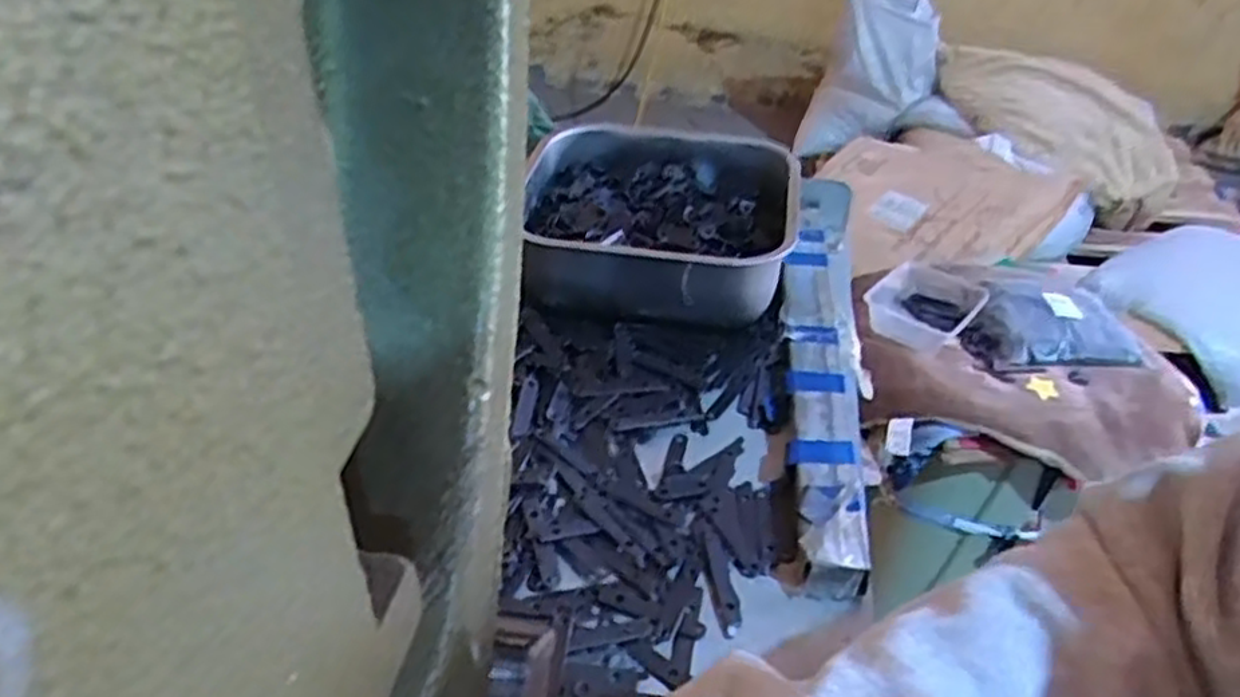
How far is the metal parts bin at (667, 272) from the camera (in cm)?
62.2
